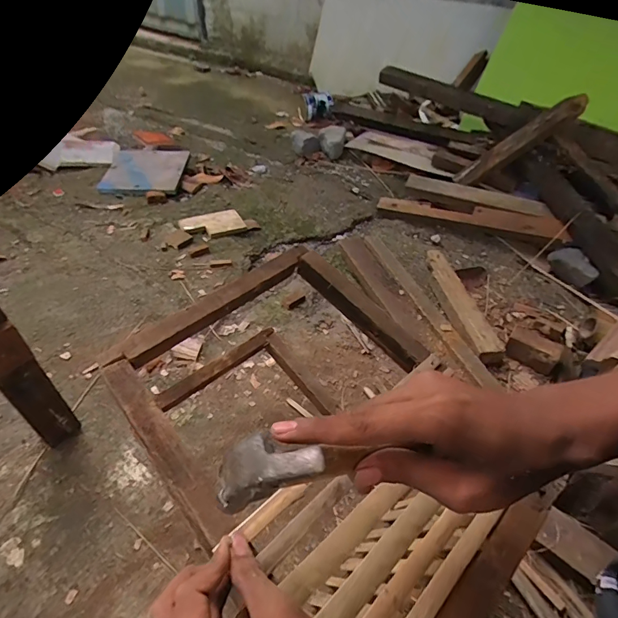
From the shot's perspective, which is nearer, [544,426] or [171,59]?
[544,426]

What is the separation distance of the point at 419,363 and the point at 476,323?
1.670 feet

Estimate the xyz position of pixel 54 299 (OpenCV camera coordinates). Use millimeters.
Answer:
(-583, -21, 941)

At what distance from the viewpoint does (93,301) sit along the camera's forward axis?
948mm

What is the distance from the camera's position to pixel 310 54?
1.931m

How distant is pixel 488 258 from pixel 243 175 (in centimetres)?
82.2

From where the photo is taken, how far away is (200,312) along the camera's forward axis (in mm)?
417

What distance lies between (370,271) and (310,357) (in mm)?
268

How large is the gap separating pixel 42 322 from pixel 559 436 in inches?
38.51

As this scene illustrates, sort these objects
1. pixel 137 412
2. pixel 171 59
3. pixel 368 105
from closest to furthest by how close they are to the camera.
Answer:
1. pixel 137 412
2. pixel 368 105
3. pixel 171 59

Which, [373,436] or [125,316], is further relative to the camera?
[125,316]

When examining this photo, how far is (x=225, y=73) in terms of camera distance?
207.6 cm

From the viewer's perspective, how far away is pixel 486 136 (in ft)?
4.302

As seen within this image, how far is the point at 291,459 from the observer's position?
0.638 feet

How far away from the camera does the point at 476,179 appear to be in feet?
4.144

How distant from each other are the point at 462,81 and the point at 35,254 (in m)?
1.482

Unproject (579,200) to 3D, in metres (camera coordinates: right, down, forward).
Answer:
(0.759, -0.306, 1.157)

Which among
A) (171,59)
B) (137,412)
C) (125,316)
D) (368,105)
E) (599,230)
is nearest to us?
(137,412)

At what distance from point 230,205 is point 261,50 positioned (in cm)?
123.7

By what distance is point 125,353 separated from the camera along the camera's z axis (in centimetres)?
37.8

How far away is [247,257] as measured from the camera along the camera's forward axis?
110.4 cm

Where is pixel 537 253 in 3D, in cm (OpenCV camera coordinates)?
(66.4, -16.2, 119.8)

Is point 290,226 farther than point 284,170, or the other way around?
point 284,170
